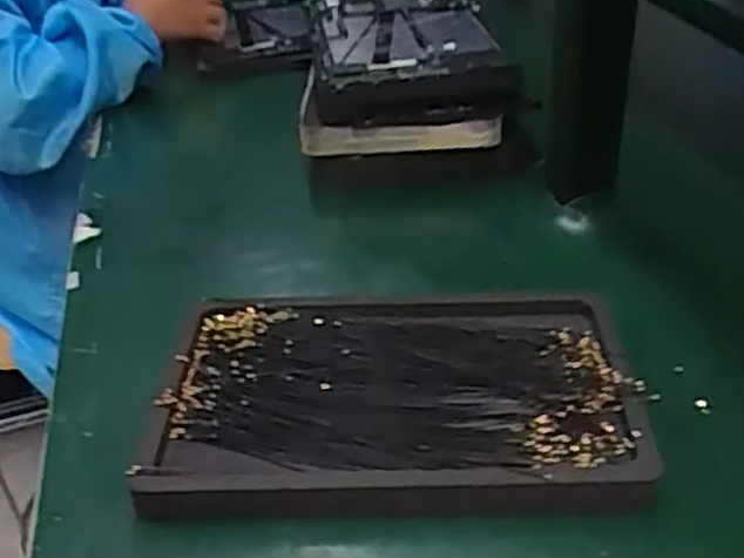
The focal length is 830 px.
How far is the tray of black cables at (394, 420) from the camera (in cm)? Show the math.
Edge pixels: (127, 471), (662, 464)
Physical span ≈ 28.7 cm
Apparent span = √((662 − 127)² + (471 − 464)²) = 535 px
Distance from the camera = focal length × physical span ÷ apparent span = 830 × 28.7 ÷ 535 = 44.5 cm
